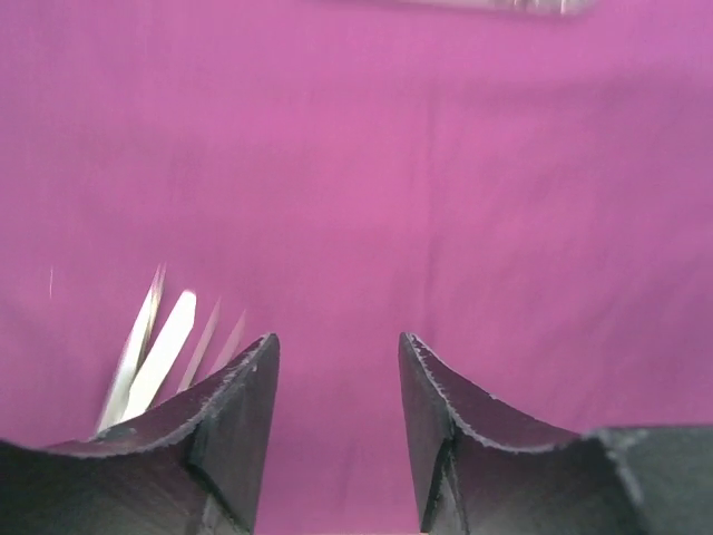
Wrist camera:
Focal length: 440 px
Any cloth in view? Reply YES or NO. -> YES
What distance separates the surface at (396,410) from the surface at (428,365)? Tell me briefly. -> The distance separating the surface at (396,410) and the surface at (428,365) is roughly 17.0cm.
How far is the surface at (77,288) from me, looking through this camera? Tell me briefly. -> The estimated depth of the surface at (77,288) from the camera is 26.0cm.
